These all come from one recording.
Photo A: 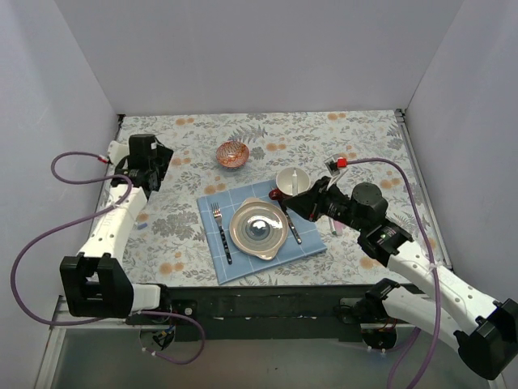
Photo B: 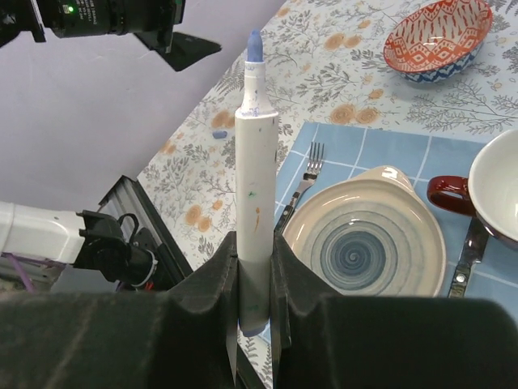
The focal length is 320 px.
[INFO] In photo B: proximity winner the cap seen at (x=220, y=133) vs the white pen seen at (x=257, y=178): white pen
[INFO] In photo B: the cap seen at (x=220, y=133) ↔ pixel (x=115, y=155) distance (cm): 28.1
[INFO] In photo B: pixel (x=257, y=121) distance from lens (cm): 8.8
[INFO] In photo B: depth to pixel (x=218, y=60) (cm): 76.1
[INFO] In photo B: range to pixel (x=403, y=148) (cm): 39.0
